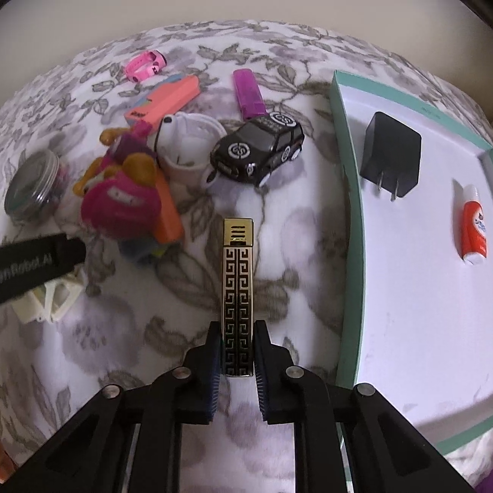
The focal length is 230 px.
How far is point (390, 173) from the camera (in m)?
0.118
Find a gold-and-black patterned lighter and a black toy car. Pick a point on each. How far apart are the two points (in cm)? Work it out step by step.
Gold-and-black patterned lighter: at (237, 355), depth ~ 10.9 cm
Black toy car: at (271, 139), depth ~ 11.3 cm
Gap in the image plane ~ 11.4 cm
Depth gap = 11.3 - 10.9 = 0.4 cm
Distance = sqrt(gap in the image plane**2 + depth gap**2) = sqrt(11.4**2 + 0.4**2) = 11.4 cm
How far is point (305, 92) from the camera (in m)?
0.166
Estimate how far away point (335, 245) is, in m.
0.133
